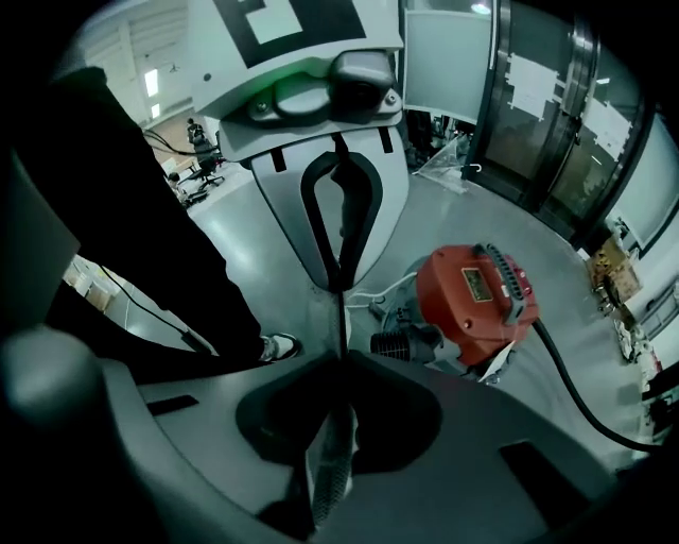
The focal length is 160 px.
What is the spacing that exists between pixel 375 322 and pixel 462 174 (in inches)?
81.28

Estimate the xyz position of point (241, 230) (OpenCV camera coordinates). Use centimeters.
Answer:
(-77.9, -31.5, 111.4)

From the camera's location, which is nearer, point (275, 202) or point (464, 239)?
point (275, 202)

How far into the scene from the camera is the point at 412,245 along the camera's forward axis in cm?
90.0

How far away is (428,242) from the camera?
907mm

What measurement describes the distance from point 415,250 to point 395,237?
0.490ft

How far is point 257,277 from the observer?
823 mm

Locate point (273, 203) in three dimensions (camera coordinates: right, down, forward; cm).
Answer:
(-4.9, -4.8, 10.6)

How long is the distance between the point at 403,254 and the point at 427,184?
103.8 centimetres

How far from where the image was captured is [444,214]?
1.079m

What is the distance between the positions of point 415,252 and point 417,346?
0.774 metres

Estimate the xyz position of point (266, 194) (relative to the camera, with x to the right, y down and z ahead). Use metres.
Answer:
(-0.054, -0.055, 0.105)

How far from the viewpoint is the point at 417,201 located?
1.188 metres

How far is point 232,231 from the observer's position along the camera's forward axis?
1.122 meters

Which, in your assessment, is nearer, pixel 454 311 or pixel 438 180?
pixel 454 311

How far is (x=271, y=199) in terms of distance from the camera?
0.105 m

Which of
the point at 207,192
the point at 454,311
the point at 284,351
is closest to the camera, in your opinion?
the point at 454,311

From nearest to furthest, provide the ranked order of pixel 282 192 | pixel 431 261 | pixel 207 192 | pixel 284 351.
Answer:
pixel 282 192 < pixel 431 261 < pixel 284 351 < pixel 207 192

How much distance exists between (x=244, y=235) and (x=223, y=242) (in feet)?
0.618

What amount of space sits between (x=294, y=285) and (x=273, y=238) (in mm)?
426

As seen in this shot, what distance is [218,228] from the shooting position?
3.886ft

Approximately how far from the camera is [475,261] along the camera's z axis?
0.767ft

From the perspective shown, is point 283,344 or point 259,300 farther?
point 259,300
